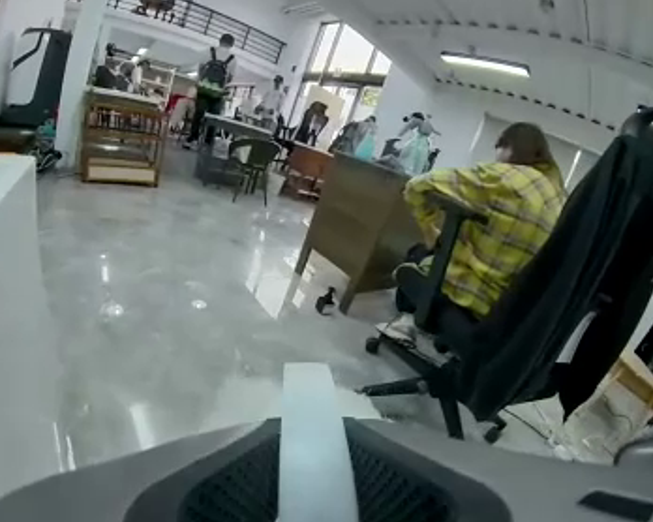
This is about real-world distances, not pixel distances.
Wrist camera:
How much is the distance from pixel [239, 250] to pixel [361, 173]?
2.9 ft

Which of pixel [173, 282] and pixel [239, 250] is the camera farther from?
Pixel [239, 250]

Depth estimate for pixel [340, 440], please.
0.3 ft

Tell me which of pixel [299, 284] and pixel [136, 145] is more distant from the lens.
Pixel [136, 145]

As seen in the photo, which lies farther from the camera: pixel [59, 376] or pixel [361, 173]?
Pixel [361, 173]

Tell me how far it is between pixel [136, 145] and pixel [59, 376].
8.2 ft

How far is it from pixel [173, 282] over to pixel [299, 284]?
2.3 ft

